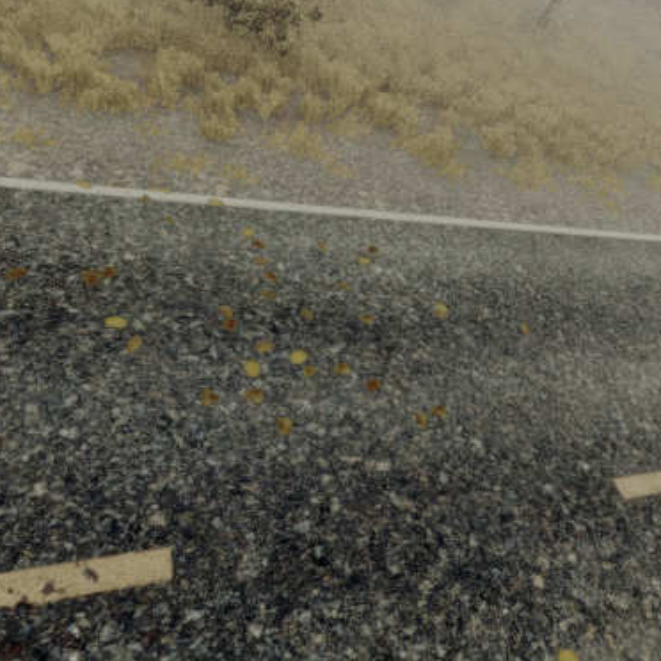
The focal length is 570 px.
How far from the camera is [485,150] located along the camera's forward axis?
9207mm

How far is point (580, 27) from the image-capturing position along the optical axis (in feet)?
56.9

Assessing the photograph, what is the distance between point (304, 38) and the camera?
10166 mm

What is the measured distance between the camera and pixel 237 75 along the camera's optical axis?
850cm

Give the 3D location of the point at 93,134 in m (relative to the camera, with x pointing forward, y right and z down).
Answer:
(6.31, -2.67, -2.24)

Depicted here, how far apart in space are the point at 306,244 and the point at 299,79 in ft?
13.8

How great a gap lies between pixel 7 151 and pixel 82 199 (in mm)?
1179

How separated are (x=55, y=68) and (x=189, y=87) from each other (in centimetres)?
182

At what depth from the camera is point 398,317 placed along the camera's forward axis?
5.37m

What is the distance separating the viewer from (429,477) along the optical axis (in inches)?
167

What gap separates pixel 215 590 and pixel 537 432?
288 centimetres

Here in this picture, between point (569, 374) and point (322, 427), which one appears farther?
point (569, 374)

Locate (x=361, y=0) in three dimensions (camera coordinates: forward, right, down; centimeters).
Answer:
(1283, 74, -787)

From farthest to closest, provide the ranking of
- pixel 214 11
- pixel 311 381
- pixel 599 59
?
1. pixel 599 59
2. pixel 214 11
3. pixel 311 381

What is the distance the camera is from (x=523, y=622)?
3.73 m

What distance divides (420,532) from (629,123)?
462 inches

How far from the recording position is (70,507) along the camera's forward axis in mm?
3399

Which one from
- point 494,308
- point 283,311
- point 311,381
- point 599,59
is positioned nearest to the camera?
point 311,381

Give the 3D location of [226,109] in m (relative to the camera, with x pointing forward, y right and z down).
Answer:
(7.21, -1.35, -2.90)

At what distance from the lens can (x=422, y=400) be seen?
15.5 ft

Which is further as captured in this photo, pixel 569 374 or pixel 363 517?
pixel 569 374

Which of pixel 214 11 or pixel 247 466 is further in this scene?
pixel 214 11

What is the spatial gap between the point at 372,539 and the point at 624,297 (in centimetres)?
483
